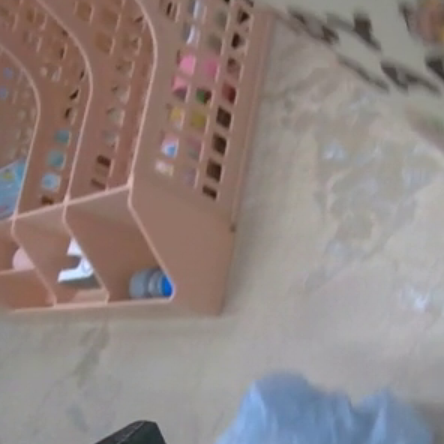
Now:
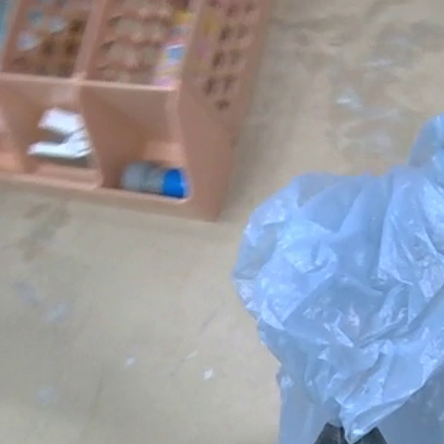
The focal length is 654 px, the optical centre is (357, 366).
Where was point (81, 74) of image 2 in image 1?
[68, 195]
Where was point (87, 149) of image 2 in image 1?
[90, 266]
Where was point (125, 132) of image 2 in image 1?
[130, 243]
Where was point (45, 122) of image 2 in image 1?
[70, 249]
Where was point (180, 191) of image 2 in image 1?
[170, 289]
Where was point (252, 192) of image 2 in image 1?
[251, 276]
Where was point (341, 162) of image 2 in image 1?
[330, 221]
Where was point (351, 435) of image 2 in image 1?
moved
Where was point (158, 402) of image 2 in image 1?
out of view
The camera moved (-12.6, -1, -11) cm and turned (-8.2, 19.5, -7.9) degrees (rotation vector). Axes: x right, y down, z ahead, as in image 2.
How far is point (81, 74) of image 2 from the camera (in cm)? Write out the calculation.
Match in image 1: (68, 195)
Lens distortion: small
Corrected for the turn = (68, 195) rotated by (8.2, -19.5, 7.9) degrees = (-246, -41)
Disparity in x = -246 - 81 = -327 px
Pixels from centre = -246 - 357 = -603 px
Depth = (focal length × move right - pixels from centre × move ahead) / disparity = (654 × (-12.6) - (-603) × (-11)) / (-327) = (-8240.4 - 6633) / (-327) = -14873.4 / (-327) = 45.5 cm
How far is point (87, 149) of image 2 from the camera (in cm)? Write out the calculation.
Match in image 1: (90, 266)
Lens distortion: small
Corrected for the turn = (90, 266) rotated by (8.2, -19.5, 7.9) degrees = (-215, 64)
Disparity in x = -215 - 87 = -302 px
Pixels from centre = -215 - 357 = -572 px
Depth = (focal length × move right - pixels from centre × move ahead) / disparity = (654 × (-12.6) - (-572) × (-11)) / (-302) = (-8240.4 - 6292) / (-302) = -14532.4 / (-302) = 48.1 cm
